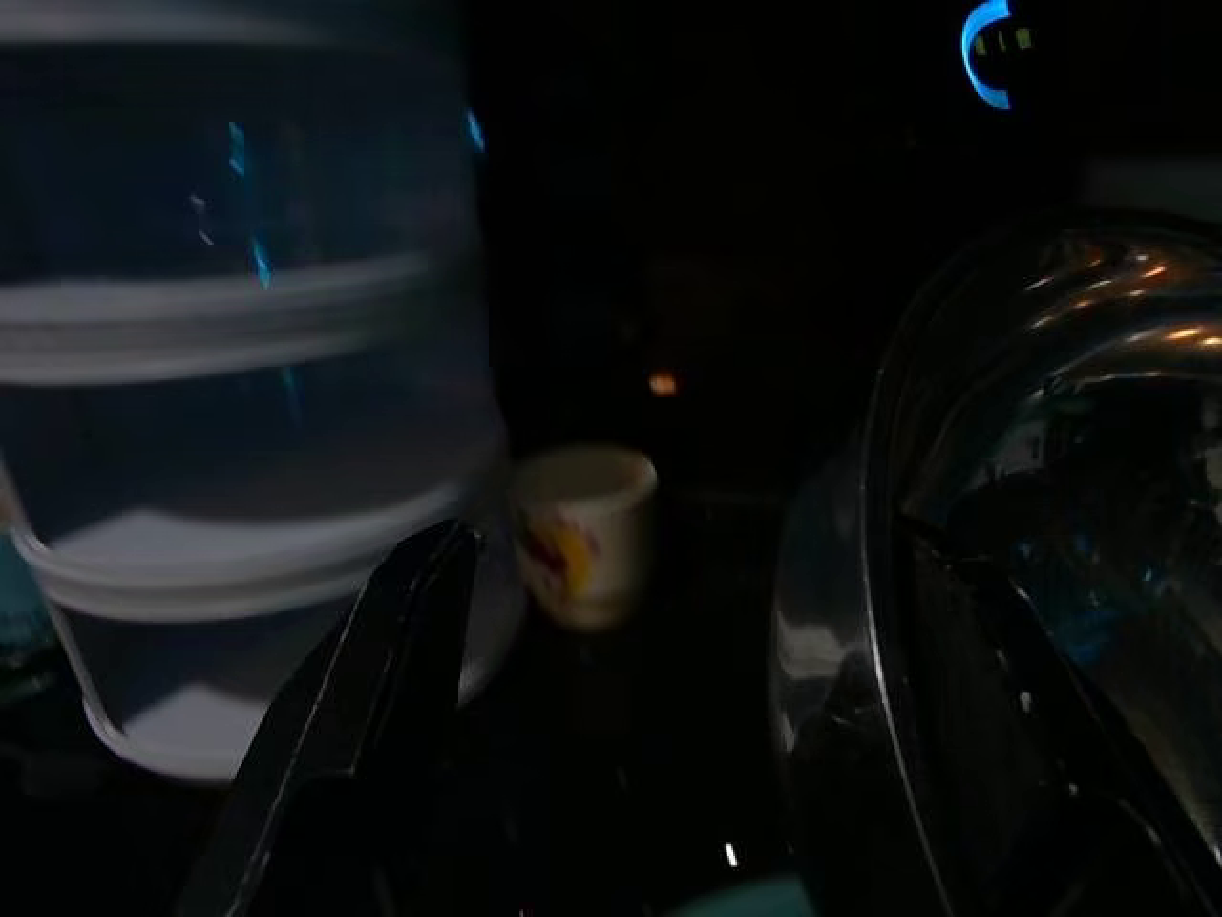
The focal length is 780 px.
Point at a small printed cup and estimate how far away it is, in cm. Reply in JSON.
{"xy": [583, 532], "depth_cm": 40.8}
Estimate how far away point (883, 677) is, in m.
0.080
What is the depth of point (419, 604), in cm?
8.3
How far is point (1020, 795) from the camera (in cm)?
6.8
